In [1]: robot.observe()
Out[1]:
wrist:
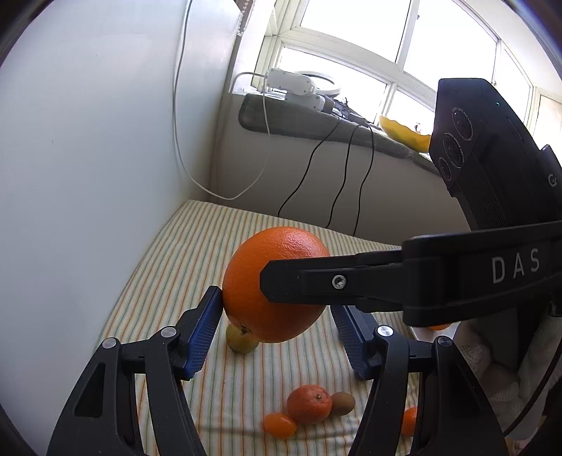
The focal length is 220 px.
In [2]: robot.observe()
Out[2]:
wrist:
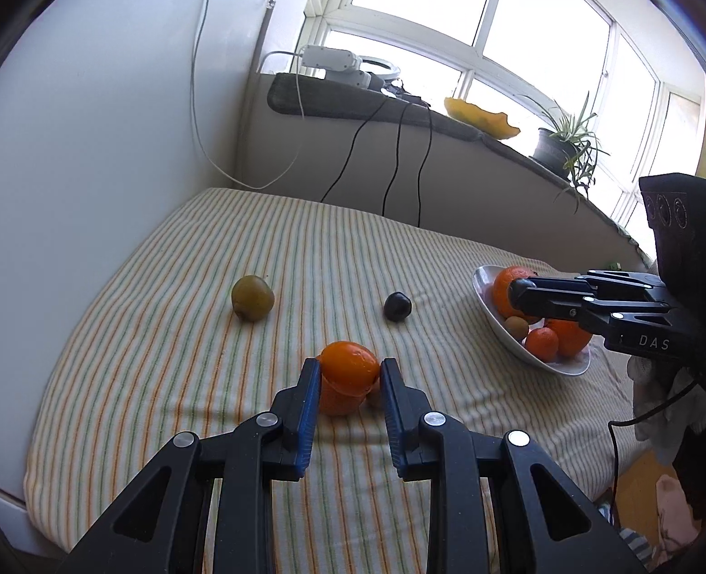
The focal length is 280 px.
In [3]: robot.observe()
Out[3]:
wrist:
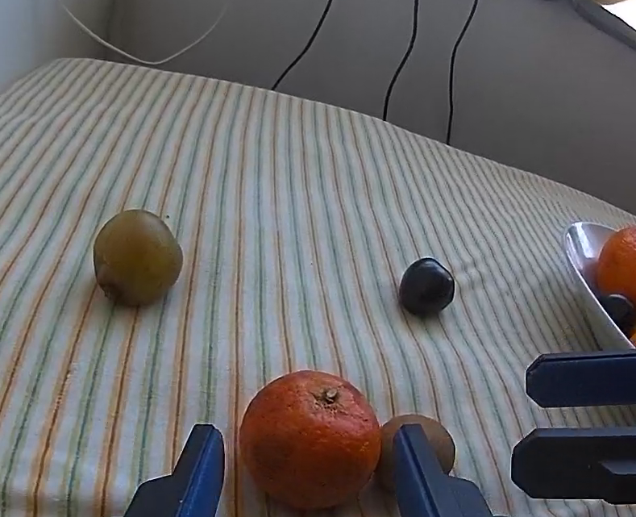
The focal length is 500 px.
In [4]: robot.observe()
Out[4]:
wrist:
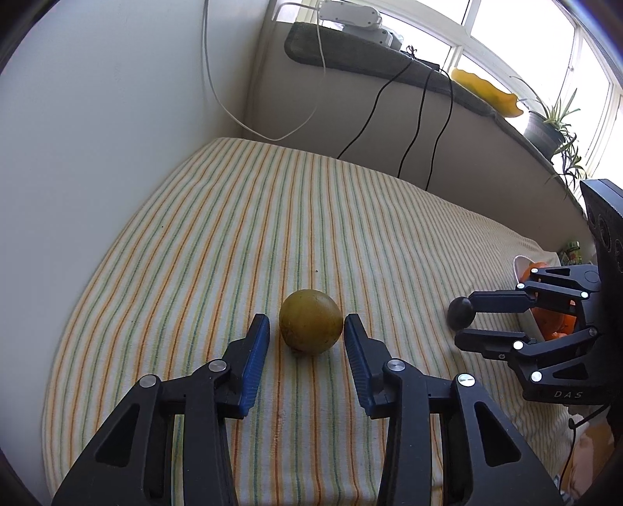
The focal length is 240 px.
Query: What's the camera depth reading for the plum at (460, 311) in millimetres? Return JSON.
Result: {"estimate_mm": 152}
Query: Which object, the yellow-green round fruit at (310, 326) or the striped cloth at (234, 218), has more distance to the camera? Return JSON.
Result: {"estimate": "striped cloth"}
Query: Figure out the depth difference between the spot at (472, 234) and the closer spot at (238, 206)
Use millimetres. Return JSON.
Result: {"estimate_mm": 84}
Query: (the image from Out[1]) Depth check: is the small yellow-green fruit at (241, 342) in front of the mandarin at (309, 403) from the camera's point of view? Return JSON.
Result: {"estimate": false}
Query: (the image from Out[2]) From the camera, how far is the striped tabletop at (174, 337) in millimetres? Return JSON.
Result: {"estimate_mm": 166}
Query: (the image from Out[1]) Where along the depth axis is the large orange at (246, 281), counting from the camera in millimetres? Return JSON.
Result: {"estimate_mm": 107}
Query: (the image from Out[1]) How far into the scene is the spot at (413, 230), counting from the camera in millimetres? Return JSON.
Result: {"estimate_mm": 583}
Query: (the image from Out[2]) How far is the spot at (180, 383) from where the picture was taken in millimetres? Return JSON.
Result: {"estimate_mm": 141}
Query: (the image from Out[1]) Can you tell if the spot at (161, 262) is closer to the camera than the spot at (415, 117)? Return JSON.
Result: {"estimate": true}
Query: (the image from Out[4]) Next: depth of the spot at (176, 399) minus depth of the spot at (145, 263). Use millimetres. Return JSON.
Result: {"estimate_mm": -69}
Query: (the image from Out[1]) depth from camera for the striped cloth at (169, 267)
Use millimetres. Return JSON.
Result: {"estimate_mm": 246}
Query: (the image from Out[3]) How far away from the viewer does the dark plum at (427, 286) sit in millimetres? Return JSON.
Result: {"estimate_mm": 213}
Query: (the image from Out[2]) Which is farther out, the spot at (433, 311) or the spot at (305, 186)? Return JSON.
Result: {"estimate": "spot at (305, 186)"}
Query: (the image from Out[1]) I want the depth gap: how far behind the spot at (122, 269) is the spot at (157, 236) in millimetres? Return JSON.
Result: {"estimate_mm": 81}
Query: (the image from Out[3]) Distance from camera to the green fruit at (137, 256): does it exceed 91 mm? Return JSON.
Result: {"estimate": true}
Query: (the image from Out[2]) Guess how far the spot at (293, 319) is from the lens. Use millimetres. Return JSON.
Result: {"estimate_mm": 214}
